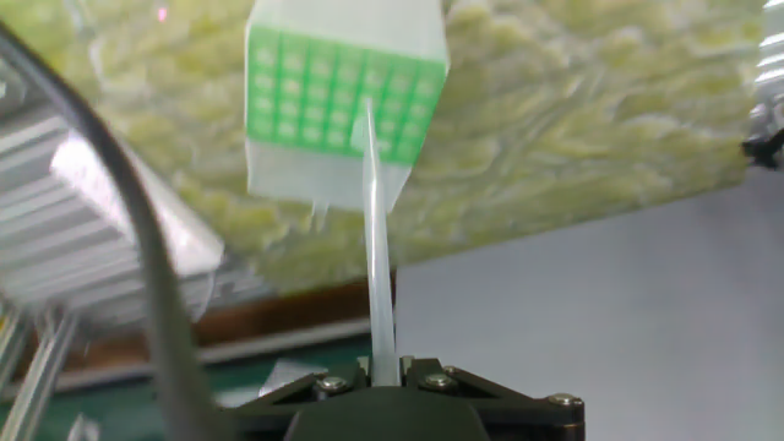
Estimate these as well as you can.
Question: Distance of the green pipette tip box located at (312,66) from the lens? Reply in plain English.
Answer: It's 33.9 centimetres away.

